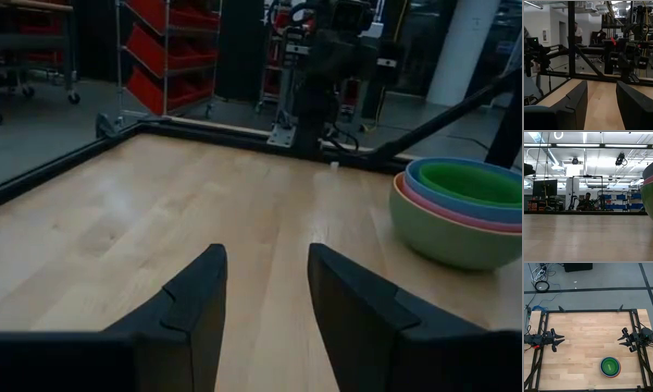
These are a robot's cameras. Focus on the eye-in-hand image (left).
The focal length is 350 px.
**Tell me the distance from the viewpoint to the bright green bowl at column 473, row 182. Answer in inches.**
19.4

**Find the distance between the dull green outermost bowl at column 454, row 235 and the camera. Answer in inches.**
16.0

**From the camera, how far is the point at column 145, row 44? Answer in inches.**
120.4

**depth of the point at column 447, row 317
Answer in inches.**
2.6

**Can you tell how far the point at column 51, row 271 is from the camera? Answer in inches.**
13.0

